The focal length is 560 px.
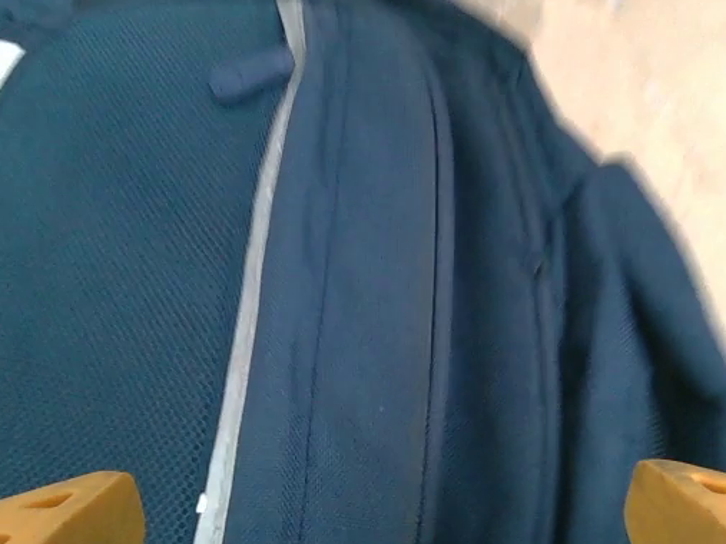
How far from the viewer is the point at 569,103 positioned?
10.09 inches

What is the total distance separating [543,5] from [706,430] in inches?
8.95

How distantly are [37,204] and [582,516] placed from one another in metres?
0.188

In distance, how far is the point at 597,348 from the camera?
0.484 feet

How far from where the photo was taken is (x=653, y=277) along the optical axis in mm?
154

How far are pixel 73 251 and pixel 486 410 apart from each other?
13.5 cm

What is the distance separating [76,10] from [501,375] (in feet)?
0.716

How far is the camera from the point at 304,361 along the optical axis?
5.69 inches

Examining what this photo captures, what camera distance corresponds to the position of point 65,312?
0.554ft

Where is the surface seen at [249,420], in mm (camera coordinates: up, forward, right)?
(-37, 138, -28)

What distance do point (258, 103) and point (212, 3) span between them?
0.165 ft

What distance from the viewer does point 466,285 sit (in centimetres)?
16.2

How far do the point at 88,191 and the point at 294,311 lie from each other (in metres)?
0.089

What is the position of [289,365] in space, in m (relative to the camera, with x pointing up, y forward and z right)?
(-0.024, 0.144, -0.019)

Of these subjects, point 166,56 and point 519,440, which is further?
point 166,56

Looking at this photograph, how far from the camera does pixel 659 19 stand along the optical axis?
0.890 ft

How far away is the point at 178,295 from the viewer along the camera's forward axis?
168mm

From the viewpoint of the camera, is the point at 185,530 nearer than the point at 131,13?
Yes

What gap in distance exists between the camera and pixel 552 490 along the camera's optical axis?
136mm

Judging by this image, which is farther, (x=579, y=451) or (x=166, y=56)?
(x=166, y=56)

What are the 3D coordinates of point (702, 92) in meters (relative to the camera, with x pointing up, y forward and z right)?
(0.082, 0.250, 0.154)
